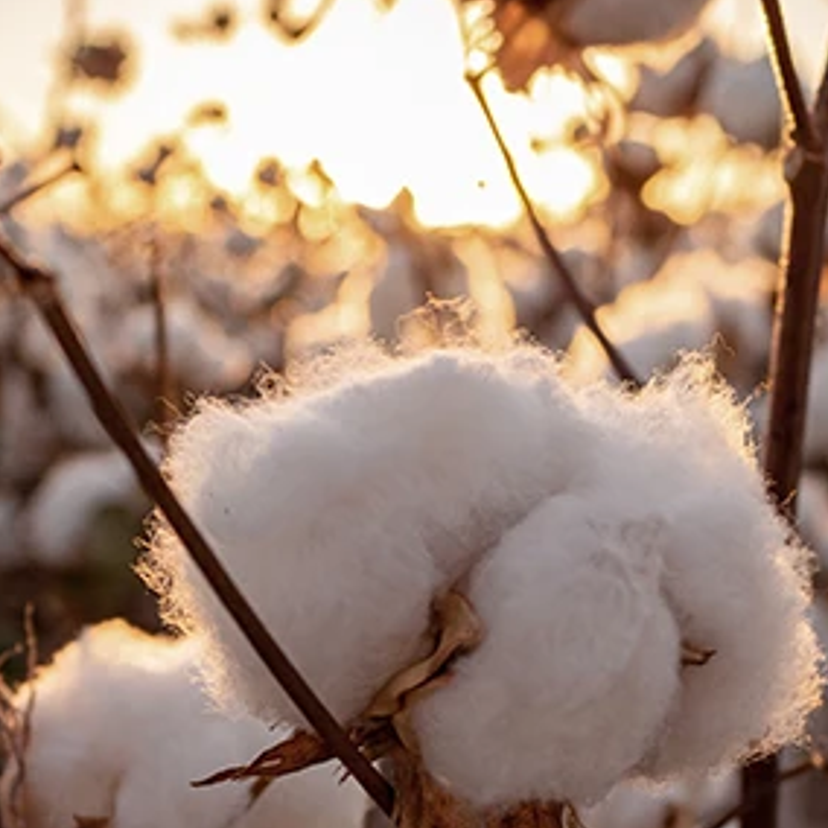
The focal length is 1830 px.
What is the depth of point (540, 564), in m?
0.24
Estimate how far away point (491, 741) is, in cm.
23.5
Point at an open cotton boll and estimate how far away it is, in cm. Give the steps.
Pixel: (354, 511)
Opposite edges: (185, 631), (552, 362)
Size in the image = √((552 - 185)² + (631 - 362)²) = 455 px
Real size ≈ 6.2 cm
Distance = focal length · real size / size in the image = 1830 · 6.2 / 455 = 24.9 cm
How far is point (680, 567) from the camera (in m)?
0.24
